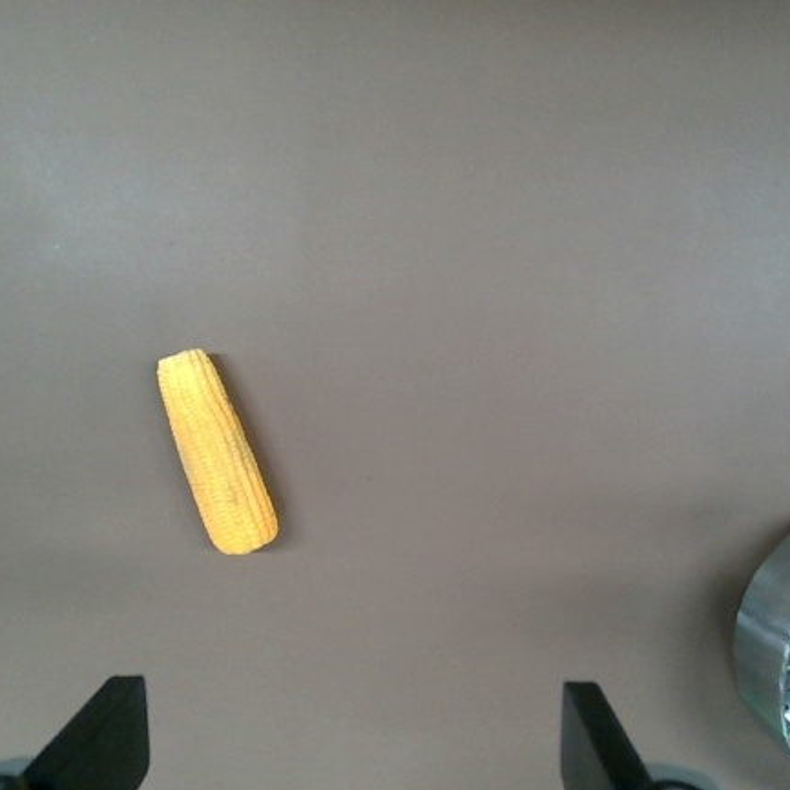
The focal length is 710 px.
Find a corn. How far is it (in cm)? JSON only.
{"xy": [230, 493], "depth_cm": 50.2}
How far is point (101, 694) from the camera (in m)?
0.136
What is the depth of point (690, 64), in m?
0.501
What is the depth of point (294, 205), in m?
0.516
